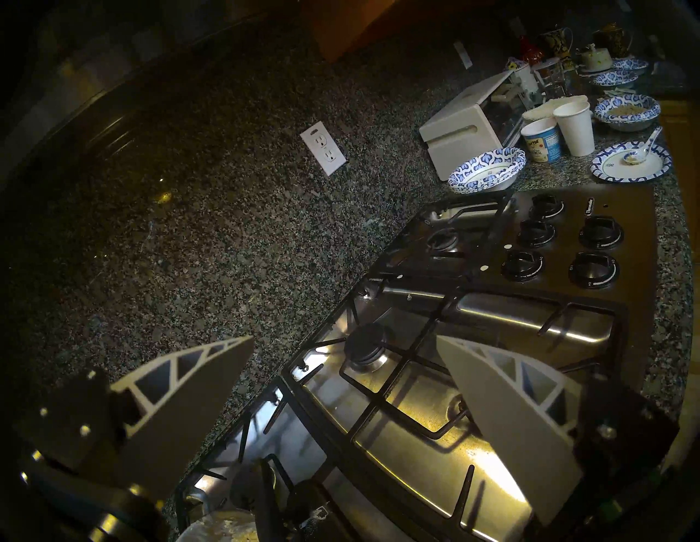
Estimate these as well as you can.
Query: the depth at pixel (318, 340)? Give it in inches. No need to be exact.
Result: Approximately 21in.
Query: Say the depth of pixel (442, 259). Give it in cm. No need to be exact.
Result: Approximately 51cm.
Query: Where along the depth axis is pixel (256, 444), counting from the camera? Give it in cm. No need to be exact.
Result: Approximately 42cm.
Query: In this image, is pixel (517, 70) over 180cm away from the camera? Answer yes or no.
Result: No.
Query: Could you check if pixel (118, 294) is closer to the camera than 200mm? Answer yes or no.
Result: No.
